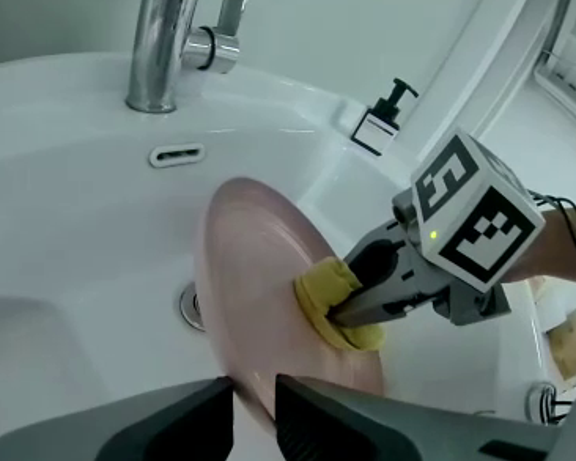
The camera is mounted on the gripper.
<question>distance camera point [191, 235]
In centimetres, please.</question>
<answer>24.8</answer>
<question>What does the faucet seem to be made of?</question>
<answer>Shiny, chrome-like metal</answer>
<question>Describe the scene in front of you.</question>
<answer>A pink plate is held at a tilt over a white sink by the gripper at the bottom of the view. A second gripper, with black-and-white markers on a cube, presses a yellow cloth or sponge against the plate. A metal faucet and a pump bottle sit along the back of the sink.</answer>
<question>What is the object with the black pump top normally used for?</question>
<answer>Dispensing liquid, such as soap</answer>
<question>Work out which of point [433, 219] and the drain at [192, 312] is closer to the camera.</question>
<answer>point [433, 219]</answer>
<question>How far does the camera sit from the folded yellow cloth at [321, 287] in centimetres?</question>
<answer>20.8</answer>
